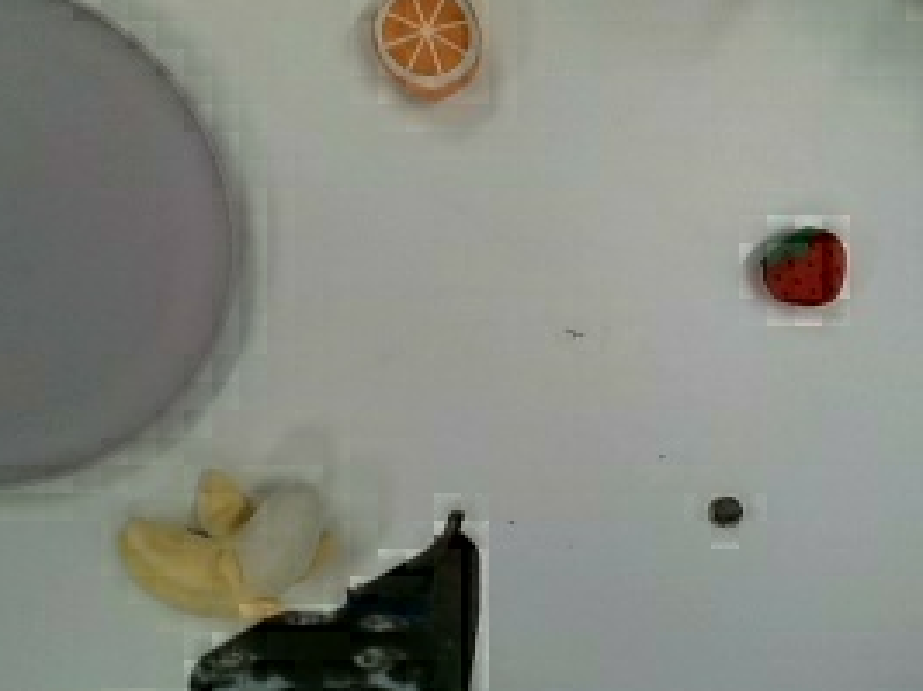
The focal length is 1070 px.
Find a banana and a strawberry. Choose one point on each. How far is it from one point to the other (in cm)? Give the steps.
Banana: at (223, 546), depth ≈ 49.5 cm
Strawberry: at (806, 265), depth ≈ 50.8 cm
Difference across the image ≈ 30.2 cm
Depth difference = 50.8 − 49.5 = 1.3 cm
Straight-line distance = √(difference across the image² + depth difference²) = √(30.2² + 1.3²) = 30.2 cm
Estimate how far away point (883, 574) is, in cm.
53.1
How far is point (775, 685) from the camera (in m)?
0.526
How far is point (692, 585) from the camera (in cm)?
53.3
